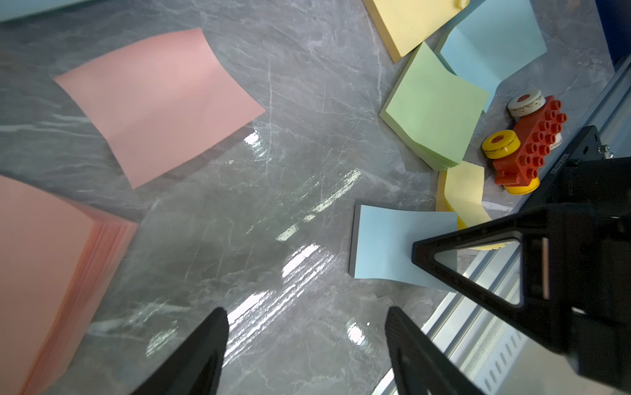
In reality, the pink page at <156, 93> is 76 mm wide.
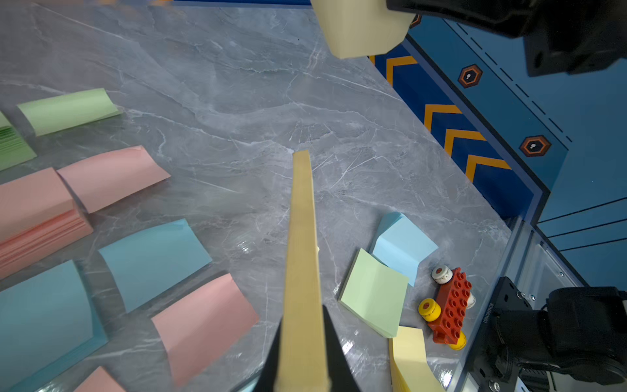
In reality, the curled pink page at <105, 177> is 50 mm wide.
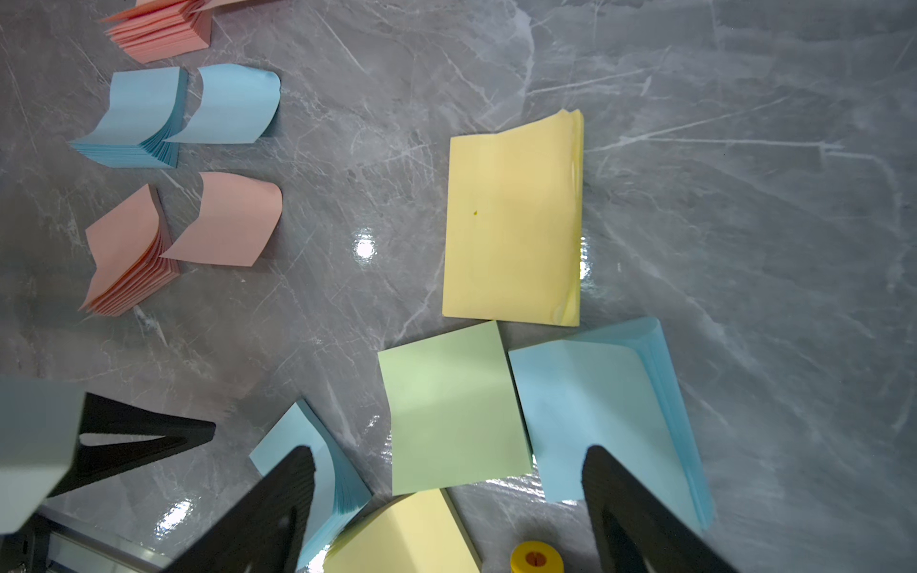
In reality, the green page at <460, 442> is 75 mm wide.
